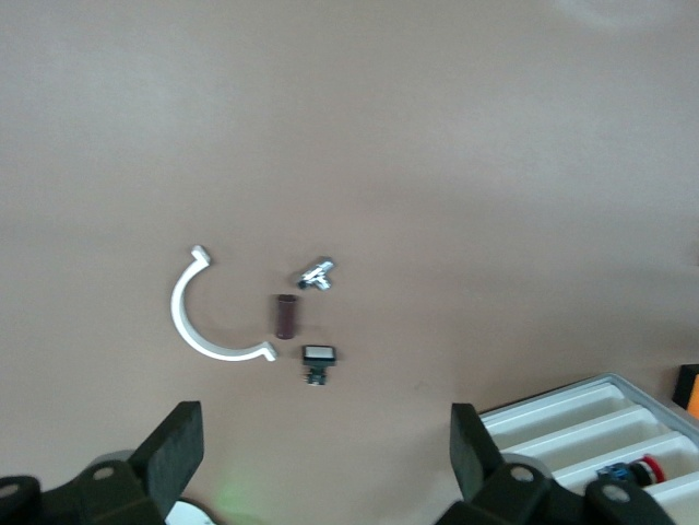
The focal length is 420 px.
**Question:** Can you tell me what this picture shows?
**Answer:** A few small parts, including a curved white piece and a dark cylinder, lie on a plain beige surface near a tray with pale compartments, with black gripper fingers at the bottom edge.

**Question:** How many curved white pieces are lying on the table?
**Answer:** There is one curved white piece on the table.

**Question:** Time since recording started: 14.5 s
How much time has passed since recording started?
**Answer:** 14.5 s

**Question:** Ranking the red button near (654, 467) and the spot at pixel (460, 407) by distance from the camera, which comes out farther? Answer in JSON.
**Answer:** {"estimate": "red button near (654, 467)"}

